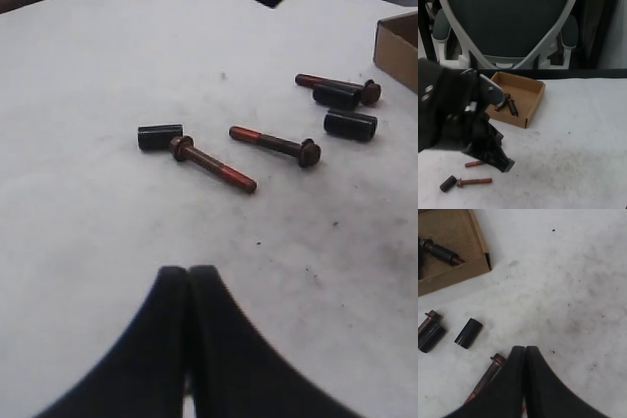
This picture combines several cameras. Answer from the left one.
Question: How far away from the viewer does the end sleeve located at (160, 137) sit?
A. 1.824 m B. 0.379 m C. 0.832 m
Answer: B

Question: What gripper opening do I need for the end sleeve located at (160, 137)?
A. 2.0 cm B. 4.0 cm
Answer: A

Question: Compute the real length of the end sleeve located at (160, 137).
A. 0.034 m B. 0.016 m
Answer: A

